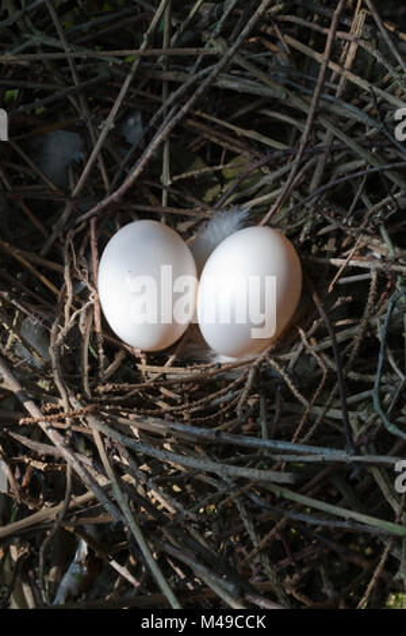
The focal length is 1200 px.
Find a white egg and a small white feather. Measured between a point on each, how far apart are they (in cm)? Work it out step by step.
White egg: pixel (248, 291), depth ≈ 35.8 cm
Small white feather: pixel (217, 233), depth ≈ 38.8 cm
Offset across the image ≈ 2.2 cm
Depth offset = 38.8 - 35.8 = 3.0 cm
Straight-line distance = √(offset across the image² + depth offset²) = √(2.2² + 3.0²) = 3.7 cm
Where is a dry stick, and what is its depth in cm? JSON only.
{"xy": [187, 459], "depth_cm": 33.0}
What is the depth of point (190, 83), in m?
0.379
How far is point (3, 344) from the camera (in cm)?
38.1
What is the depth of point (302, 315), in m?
0.378
